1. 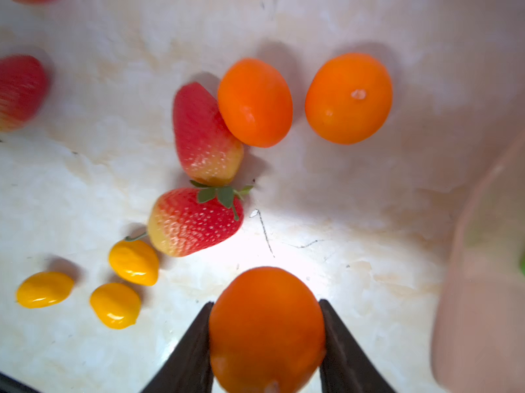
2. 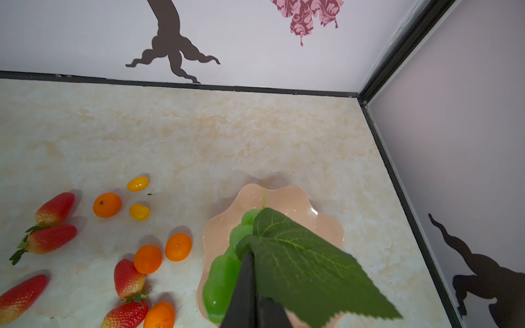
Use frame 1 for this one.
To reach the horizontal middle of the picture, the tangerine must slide left.
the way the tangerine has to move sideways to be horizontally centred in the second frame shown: right.
